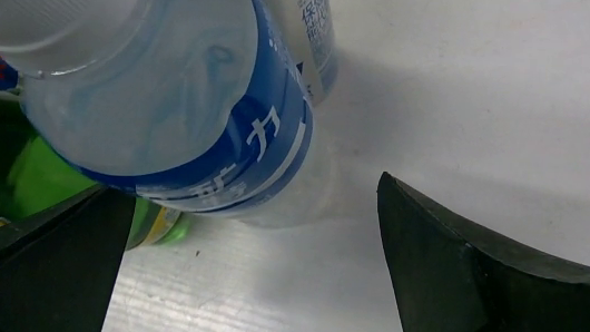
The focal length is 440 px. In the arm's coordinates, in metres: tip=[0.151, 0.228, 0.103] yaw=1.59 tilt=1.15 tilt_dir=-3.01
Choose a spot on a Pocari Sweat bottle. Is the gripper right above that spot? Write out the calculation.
Pocari Sweat bottle: at (163, 83)
Spot straight below the gripper: (254, 188)
Gap right in the image ≈ 0.002 m
Gap up in the image ≈ 0.009 m
Image right, in the arm's axes = (cos(yaw), sin(yaw)) = (cos(1.59), sin(1.59)) = (-0.019, 1.000)
Image up, in the arm's axes = (-sin(yaw), cos(yaw)) = (-1.000, -0.019)
Move = gap right · image right + gap up · image up = 0.002 · (-0.019, 1.000) + 0.009 · (-1.000, -0.019) = (-0.009, 0.002) m
Target = tip + move = (0.151, 0.228) + (-0.009, 0.002) = (0.142, 0.230) m
Length of the move = √((-0.009)² + 0.002²) = 0.009 m
Lined up (within 0.02 m)? 0.009 < 0.02, so yes
